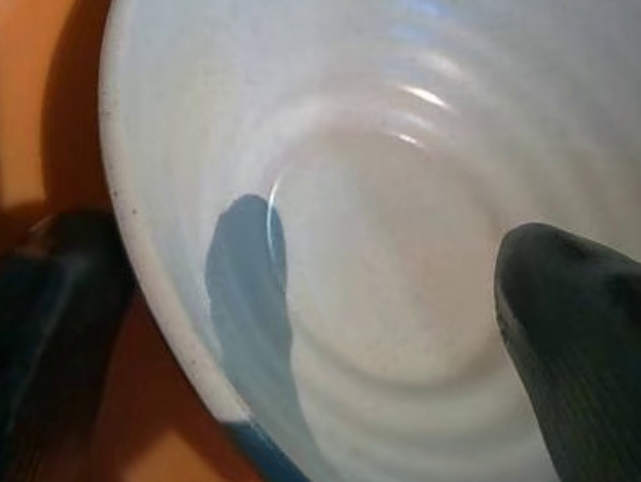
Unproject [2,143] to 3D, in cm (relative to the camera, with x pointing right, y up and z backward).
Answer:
(-5.2, 1.6, -10.3)

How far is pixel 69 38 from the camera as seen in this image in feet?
0.376

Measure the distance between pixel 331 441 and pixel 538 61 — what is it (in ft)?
0.359

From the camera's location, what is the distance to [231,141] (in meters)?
0.147

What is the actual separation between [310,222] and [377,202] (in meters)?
0.021

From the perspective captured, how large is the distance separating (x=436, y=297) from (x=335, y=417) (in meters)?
0.046

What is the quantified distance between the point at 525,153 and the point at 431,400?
0.071 metres

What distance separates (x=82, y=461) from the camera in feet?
0.253

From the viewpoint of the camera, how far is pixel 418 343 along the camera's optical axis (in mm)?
162

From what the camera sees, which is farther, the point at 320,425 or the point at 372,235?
the point at 372,235

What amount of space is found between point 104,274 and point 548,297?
0.058 m

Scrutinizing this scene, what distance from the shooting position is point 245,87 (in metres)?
0.149

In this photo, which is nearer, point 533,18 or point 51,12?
point 51,12

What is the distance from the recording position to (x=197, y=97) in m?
0.133

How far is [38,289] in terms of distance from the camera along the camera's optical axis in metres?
0.070

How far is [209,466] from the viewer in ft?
0.323

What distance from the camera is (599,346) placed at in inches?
3.16

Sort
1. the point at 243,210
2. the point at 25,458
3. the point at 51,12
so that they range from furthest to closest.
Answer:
the point at 243,210 > the point at 51,12 > the point at 25,458

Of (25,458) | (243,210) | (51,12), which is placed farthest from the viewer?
(243,210)

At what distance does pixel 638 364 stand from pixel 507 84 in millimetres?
118

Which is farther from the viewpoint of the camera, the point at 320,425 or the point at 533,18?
the point at 533,18

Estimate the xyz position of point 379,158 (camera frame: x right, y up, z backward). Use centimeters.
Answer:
(1.5, 2.2, -17.8)

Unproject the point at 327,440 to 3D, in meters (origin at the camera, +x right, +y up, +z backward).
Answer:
(0.001, -0.037, -0.129)
